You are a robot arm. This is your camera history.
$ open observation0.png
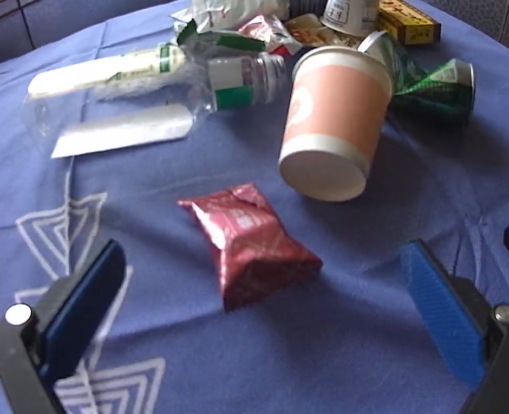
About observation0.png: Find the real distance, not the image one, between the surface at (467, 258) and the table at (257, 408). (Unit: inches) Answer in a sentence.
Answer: The segment joining the surface at (467, 258) and the table at (257, 408) has a length of 6.0 inches.
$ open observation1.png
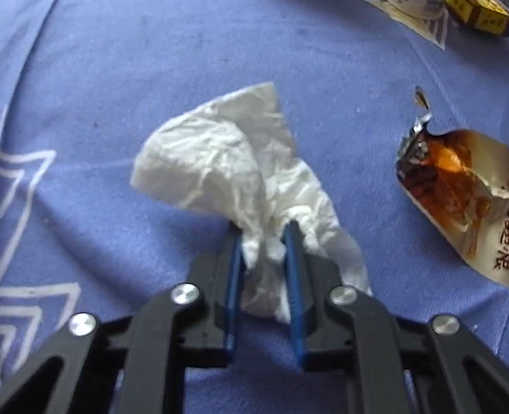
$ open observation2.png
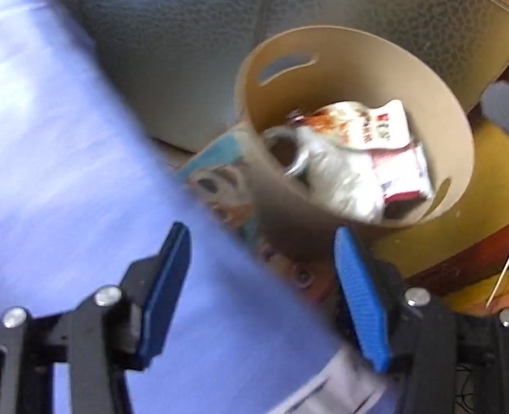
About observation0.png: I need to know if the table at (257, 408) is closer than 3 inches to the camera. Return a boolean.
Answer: false
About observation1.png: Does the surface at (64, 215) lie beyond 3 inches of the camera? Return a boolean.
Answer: true
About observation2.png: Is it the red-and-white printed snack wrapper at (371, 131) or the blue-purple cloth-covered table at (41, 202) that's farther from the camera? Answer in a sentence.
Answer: Of the two, the red-and-white printed snack wrapper at (371, 131) and the blue-purple cloth-covered table at (41, 202), the farther is the red-and-white printed snack wrapper.
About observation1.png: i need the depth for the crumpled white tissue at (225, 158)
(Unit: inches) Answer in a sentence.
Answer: The crumpled white tissue at (225, 158) is at a depth of 4.3 inches.
